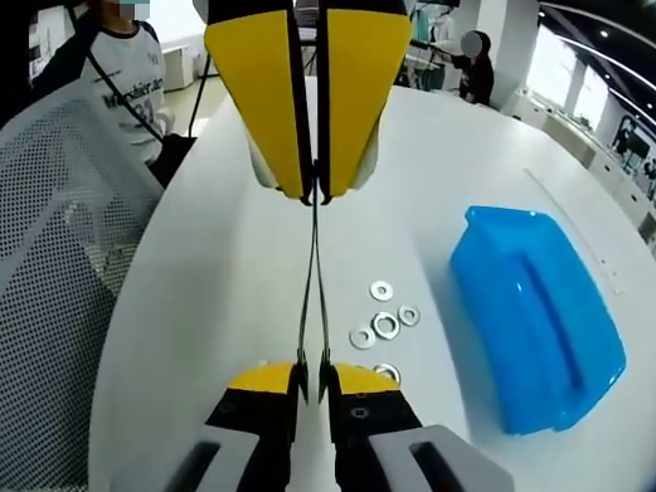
| point (393, 106) observed depth | 49.8 cm |
| depth at point (209, 178) | 25.7 cm |
| point (480, 213) camera range | 17.5 cm |
| point (311, 428) camera range | 11.6 cm |
| larger camera distance point (432, 100) or point (129, 290) | Point (432, 100) |
